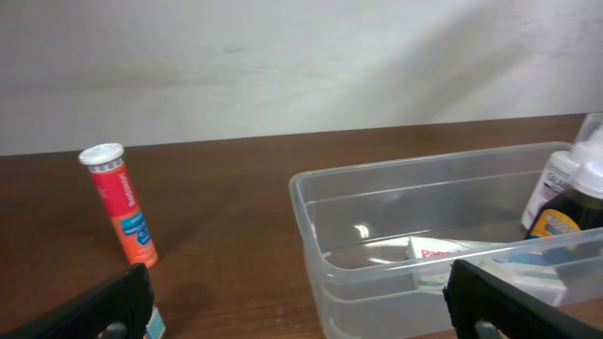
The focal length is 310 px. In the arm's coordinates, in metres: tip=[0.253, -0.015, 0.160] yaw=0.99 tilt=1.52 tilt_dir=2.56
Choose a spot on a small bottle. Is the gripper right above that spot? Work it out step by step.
Small bottle: at (570, 215)
Going straight down, the gripper lands: below the picture
Offset right in the picture ≈ 0.237 m
Offset up in the picture ≈ 0.152 m
Picture right, in the arm's axes = (cos(yaw), sin(yaw)) = (cos(0.99), sin(0.99)) = (0.549, 0.836)
Picture up, in the arm's axes = (-sin(yaw), cos(yaw)) = (-0.836, 0.549)
Move = offset right · picture right + offset up · picture up = 0.237 · (0.549, 0.836) + 0.152 · (-0.836, 0.549) = (0.003, 0.282) m
New position = tip + move = (0.253, -0.015) + (0.003, 0.282) = (0.256, 0.267) m
Distance to move = √(0.003² + 0.282²) = 0.282 m
Lined up (within 0.02 m)? 0.282 ≥ 0.02, so no
